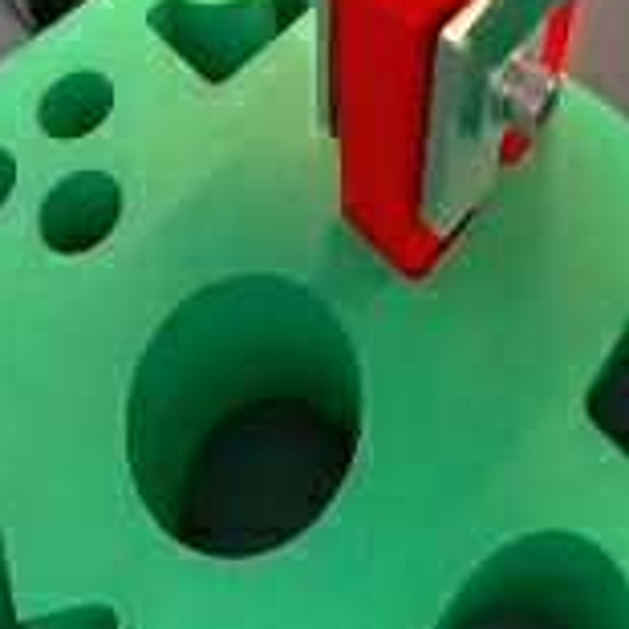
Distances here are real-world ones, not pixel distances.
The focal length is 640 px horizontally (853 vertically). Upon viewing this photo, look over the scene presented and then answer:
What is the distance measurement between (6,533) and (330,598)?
68mm

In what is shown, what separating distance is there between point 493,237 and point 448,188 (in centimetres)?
3.3

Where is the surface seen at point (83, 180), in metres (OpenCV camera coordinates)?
(-0.063, -0.028, 0.178)

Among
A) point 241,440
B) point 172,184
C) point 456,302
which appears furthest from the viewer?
point 241,440

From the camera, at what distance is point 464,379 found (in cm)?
14.3

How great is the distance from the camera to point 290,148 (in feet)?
0.58

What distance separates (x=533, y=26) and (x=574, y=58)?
17.9 cm

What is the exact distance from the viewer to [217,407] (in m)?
0.19

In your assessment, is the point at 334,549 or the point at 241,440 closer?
the point at 334,549

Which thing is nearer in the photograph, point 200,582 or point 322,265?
point 200,582

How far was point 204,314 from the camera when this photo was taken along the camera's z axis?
16.3 cm

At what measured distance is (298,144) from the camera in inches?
6.93

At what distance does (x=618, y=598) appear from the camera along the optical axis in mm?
127

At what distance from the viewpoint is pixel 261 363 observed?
0.604ft

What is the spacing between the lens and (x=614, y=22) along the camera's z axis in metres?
0.26

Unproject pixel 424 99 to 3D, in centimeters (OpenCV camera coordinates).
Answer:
(2.2, -3.2, 12.2)

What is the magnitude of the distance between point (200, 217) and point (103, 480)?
0.182 ft

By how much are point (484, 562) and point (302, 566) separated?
0.04 metres

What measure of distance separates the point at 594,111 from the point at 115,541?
0.15m

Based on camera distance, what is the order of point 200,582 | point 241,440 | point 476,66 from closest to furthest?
1. point 476,66
2. point 200,582
3. point 241,440

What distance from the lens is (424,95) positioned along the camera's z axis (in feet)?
0.40

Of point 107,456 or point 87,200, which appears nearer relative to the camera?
point 107,456

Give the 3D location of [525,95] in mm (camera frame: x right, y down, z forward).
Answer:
(36, -28, 104)
